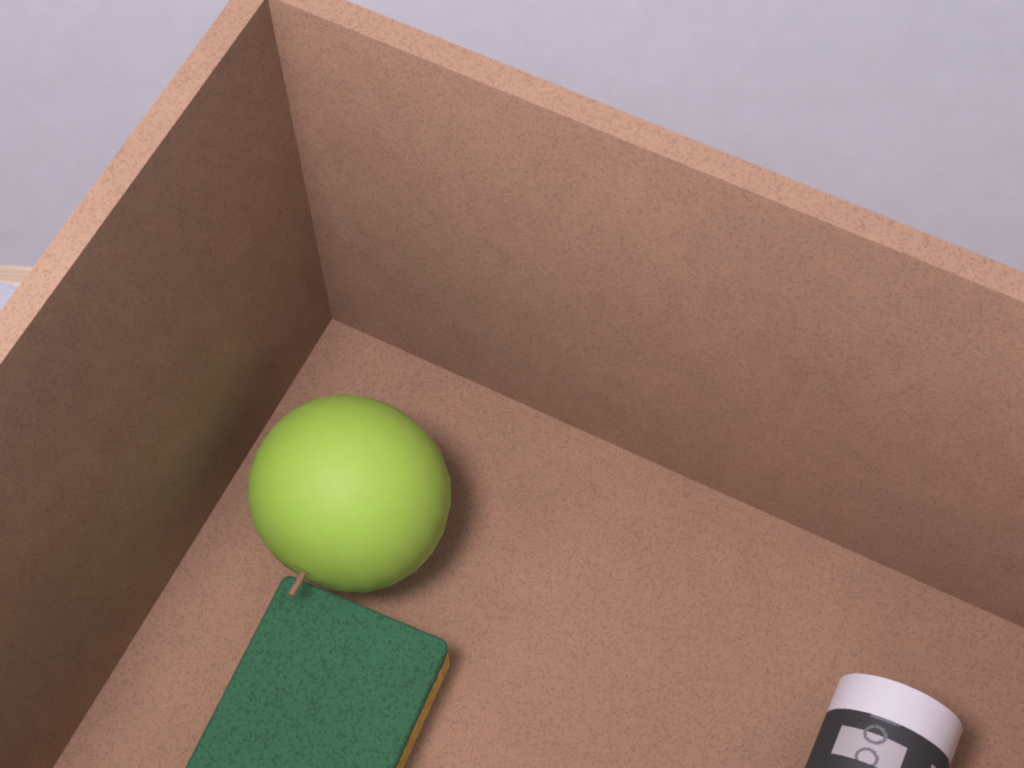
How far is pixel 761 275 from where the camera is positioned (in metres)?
0.483

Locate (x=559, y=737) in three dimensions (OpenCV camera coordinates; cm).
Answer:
(1.9, 14.1, 59.1)

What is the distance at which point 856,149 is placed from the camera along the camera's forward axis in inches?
43.94

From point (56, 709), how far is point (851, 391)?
31.8cm

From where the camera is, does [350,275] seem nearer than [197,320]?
No

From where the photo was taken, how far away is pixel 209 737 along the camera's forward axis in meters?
0.563

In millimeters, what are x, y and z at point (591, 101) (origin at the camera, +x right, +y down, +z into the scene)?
(25, -88, 461)

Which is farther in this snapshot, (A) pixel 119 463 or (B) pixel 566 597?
(B) pixel 566 597

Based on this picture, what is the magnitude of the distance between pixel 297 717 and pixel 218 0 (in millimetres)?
602

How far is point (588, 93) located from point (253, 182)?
1.913 feet

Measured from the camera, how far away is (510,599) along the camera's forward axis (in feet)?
2.020

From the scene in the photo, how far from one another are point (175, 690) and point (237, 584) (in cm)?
5.0

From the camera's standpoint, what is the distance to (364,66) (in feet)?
1.598

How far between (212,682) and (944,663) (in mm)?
298

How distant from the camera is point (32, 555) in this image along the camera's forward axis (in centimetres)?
48.8

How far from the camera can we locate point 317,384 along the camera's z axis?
658 mm

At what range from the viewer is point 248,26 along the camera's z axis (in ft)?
1.559

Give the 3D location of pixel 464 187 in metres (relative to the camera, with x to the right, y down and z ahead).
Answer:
(-0.017, -0.069, 0.523)

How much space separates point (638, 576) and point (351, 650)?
0.125 m

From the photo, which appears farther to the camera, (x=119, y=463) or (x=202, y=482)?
(x=202, y=482)

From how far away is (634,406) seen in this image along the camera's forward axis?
1.990 ft
